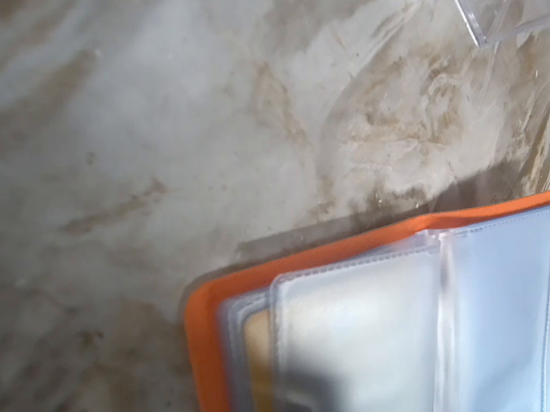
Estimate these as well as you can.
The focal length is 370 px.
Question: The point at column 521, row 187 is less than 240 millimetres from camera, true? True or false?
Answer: True.

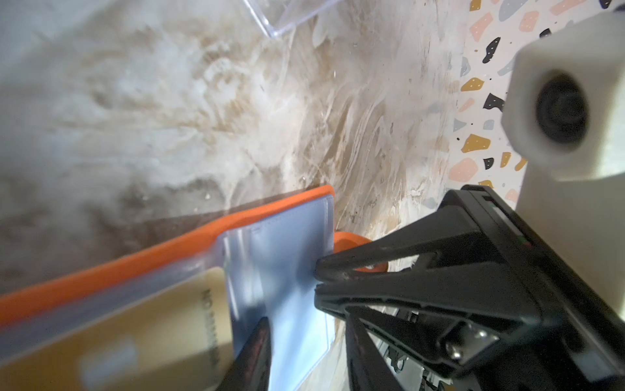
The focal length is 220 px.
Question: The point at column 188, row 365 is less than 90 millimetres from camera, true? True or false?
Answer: True.

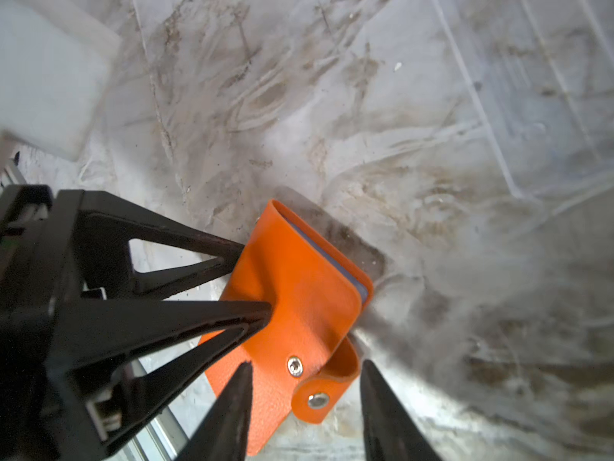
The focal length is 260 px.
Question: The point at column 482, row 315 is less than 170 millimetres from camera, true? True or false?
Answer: True.

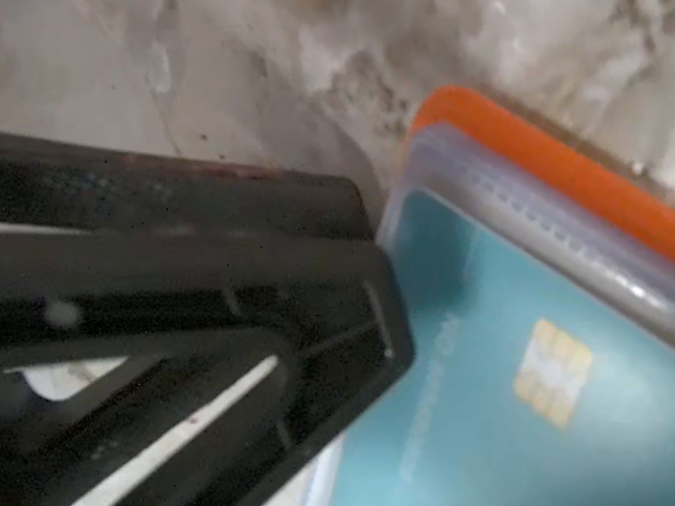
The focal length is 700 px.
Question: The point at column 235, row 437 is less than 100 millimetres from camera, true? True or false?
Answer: True.

